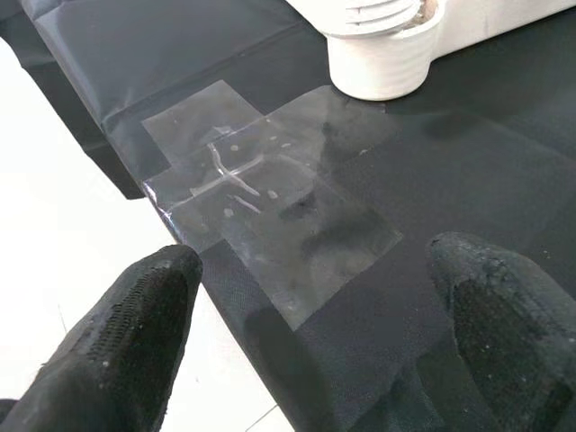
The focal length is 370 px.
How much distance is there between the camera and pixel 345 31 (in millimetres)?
188

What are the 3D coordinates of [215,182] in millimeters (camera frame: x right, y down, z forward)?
(-45, -20, 217)

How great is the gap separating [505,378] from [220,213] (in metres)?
0.159

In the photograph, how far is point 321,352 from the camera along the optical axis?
151mm

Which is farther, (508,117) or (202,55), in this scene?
(202,55)

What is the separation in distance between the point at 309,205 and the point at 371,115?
77 millimetres

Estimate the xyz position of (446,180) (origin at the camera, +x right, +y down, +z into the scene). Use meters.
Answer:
(0.082, -0.019, 0.192)

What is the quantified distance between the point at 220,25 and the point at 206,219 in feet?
0.689

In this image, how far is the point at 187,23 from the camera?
1.095ft

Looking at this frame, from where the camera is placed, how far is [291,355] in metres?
0.153

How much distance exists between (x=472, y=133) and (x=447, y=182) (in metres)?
0.039

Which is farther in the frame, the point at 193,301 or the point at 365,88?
the point at 365,88

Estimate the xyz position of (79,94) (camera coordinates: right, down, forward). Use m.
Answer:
(-0.181, -0.105, 0.310)

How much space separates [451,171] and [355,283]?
8.3 centimetres

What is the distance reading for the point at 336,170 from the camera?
0.208 m

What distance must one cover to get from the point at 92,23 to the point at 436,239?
40.6 cm

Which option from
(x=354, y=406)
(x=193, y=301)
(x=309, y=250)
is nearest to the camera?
(x=193, y=301)

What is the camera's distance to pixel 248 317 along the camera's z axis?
0.543 feet

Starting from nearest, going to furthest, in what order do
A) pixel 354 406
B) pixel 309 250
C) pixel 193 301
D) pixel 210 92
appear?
pixel 193 301 → pixel 354 406 → pixel 309 250 → pixel 210 92

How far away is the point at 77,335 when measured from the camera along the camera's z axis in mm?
64

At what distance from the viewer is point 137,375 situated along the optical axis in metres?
0.065

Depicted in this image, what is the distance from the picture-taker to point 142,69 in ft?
0.997

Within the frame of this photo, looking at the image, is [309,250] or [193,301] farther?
[309,250]
